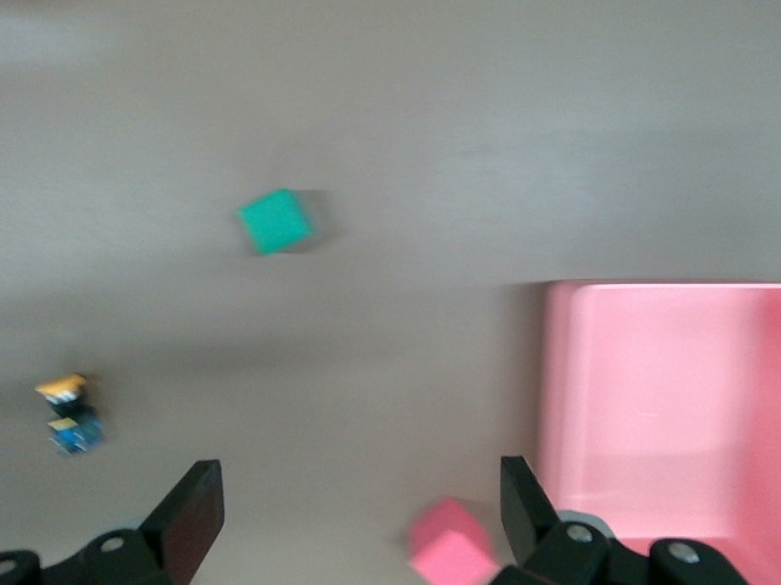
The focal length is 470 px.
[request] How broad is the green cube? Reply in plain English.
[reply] Side to side, the width of the green cube is about 57 mm.
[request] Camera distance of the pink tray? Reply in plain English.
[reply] The distance between the lens and the pink tray is 506 mm.
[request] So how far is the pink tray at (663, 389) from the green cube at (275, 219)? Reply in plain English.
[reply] The estimated distance from the green cube at (275, 219) to the pink tray at (663, 389) is 442 mm.
